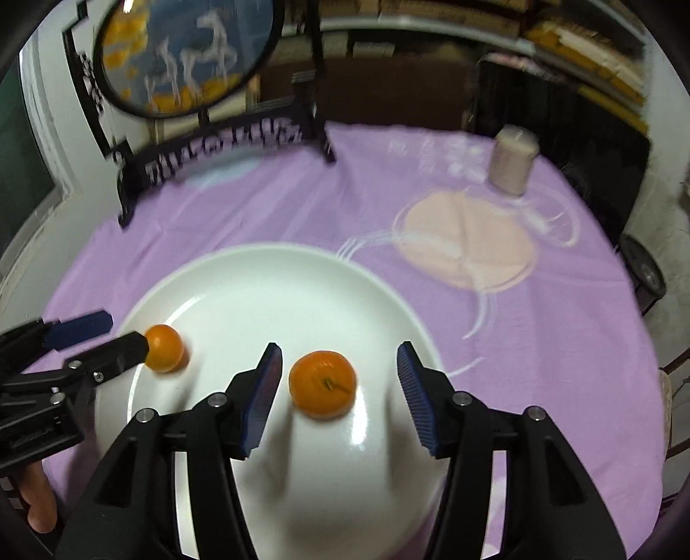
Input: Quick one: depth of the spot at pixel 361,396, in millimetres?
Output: Roughly 162 millimetres
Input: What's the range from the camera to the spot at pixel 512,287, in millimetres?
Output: Roughly 210 millimetres
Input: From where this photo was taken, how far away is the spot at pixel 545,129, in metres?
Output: Roughly 1.600 metres
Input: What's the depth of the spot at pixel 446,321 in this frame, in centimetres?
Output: Roughly 20.0 centimetres
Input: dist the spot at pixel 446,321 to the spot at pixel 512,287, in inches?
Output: Roughly 3.2 inches
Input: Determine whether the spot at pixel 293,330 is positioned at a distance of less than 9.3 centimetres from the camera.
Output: No
